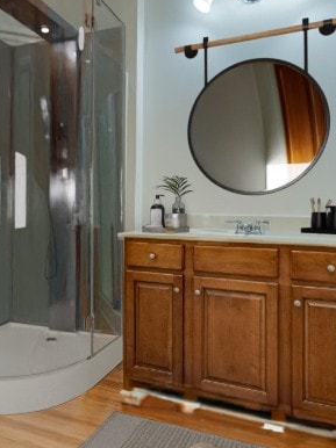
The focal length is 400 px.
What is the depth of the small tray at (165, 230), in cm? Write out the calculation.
Edge pixels: (141, 229), (189, 230)
True size: about 26.8 cm
Size in the image = sqrt((189 - 141)^2 + (230 - 229)^2) = 48 px
Distance = focal length * true size / size in the image = 400 * 26.8 / 48 = 223.3 cm
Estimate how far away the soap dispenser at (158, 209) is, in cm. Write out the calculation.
Edge pixels: (158, 194), (156, 228)
True size: about 20.1 cm
Size in the image = sqrt((158 - 156)^2 + (228 - 194)^2) = 34 px
Distance = focal length * true size / size in the image = 400 * 20.1 / 34 = 236.5 cm
